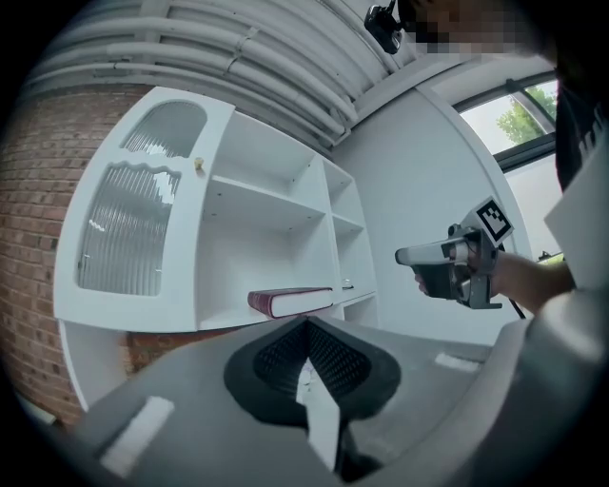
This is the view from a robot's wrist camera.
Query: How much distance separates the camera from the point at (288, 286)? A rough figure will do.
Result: That's 61 cm.
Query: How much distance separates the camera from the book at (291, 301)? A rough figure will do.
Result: That's 28 cm.
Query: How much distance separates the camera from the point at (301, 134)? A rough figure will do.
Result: That's 112 cm.
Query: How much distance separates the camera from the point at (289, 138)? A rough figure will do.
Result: That's 51 cm.
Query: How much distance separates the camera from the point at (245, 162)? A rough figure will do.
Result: That's 58 cm.
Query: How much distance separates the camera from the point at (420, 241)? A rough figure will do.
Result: That's 74 cm.
